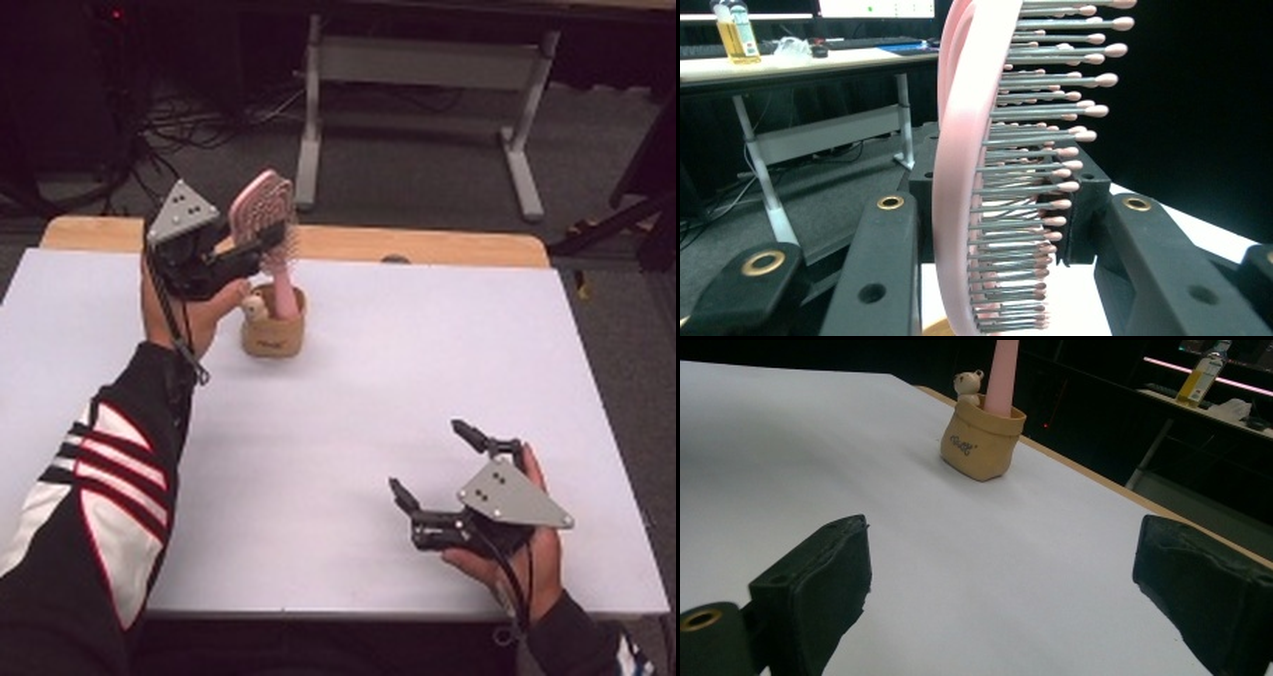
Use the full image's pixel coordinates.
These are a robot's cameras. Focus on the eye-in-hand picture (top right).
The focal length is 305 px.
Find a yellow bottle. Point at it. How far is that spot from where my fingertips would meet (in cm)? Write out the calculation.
Where the fingertips would meet: at (1003, 173), depth ≈ 11.2 cm
Yellow bottle: at (736, 32), depth ≈ 90.7 cm
Forward = object depth - fingertip depth = 90.7 - 11.2 = 79.5 cm
Right of the fingertips ≈ -73.3 cm
Down from the fingertips ≈ -41.0 cm
Straight-line distance = √(forward² + right² + down²) = √(79.5² + (-73.3)² + (-41.0)²) = 115.6 cm
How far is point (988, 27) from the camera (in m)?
0.065
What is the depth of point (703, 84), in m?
0.729
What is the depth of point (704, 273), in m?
1.151
